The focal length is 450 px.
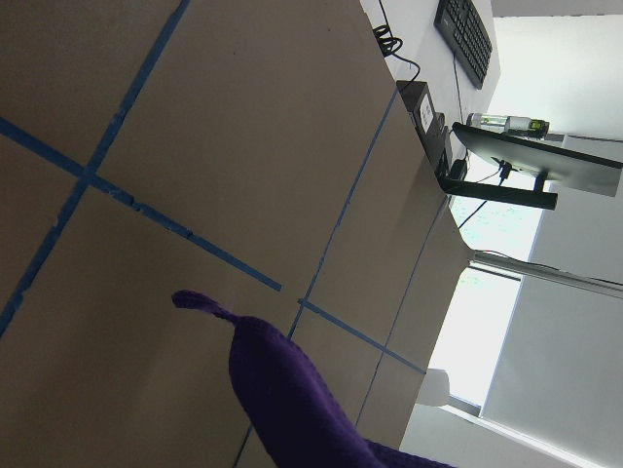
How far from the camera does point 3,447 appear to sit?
0.362 metres

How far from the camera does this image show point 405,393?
1229mm

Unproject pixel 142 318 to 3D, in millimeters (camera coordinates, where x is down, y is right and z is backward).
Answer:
(81, -168, -448)

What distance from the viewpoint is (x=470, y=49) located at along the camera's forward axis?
1269 mm

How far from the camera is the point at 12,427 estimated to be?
14.36 inches

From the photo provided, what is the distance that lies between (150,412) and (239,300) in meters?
0.159

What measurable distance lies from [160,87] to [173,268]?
6.99 inches

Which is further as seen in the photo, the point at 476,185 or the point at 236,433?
the point at 476,185

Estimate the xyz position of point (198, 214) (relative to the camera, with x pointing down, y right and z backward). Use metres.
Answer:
(-0.024, -0.120, -0.477)

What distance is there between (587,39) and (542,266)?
1.329 metres

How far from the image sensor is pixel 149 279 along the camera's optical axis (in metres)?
0.444

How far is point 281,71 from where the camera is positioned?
1.744ft

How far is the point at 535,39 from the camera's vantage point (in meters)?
2.127

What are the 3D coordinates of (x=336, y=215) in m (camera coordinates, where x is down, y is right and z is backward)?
(-0.032, 0.038, -0.711)

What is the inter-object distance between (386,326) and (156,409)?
2.012 ft

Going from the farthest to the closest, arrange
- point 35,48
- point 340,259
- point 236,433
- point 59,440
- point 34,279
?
point 340,259
point 236,433
point 59,440
point 34,279
point 35,48

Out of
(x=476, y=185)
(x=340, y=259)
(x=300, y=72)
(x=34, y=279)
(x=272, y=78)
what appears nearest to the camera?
(x=34, y=279)

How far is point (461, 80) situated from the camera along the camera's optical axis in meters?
1.310

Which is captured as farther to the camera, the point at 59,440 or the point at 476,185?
the point at 476,185

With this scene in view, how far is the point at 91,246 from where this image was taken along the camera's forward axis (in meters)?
0.387

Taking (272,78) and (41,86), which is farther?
(272,78)

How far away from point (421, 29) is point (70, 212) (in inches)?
35.43

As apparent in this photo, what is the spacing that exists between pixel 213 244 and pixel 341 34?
33.6 centimetres
